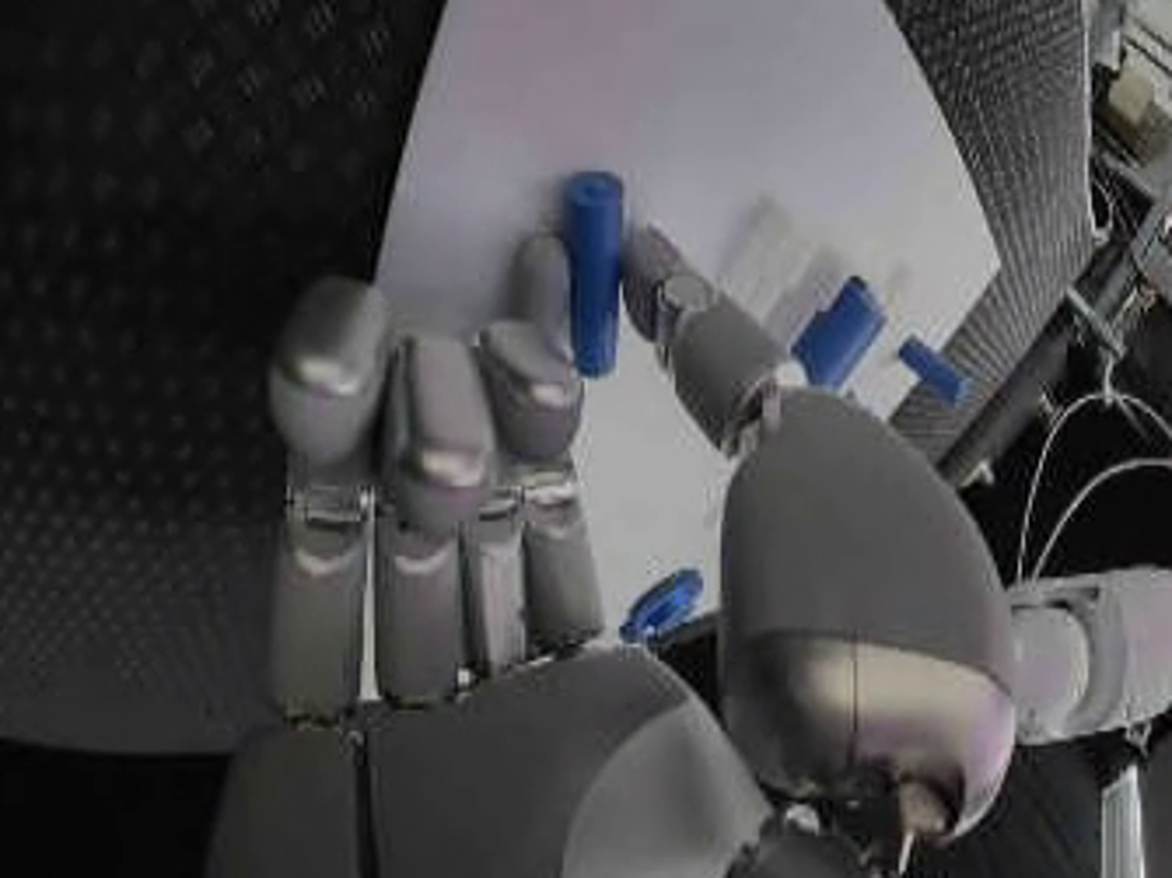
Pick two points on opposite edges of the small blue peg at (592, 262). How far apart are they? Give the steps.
Real size: about 5.7 cm
Edges: (592, 173), (592, 379)
Size in the image = 379 - 173 = 206 px
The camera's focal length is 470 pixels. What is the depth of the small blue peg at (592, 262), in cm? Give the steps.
Distance from the camera = focal length * real size / size in the image = 470 * 5.7 / 206 = 13.0 cm
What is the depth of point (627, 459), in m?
0.208
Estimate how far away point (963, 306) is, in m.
0.294
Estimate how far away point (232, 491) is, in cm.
13.0
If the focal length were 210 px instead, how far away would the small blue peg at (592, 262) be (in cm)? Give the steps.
Distance from the camera = focal length * real size / size in the image = 210 * 5.7 / 206 = 5.8 cm
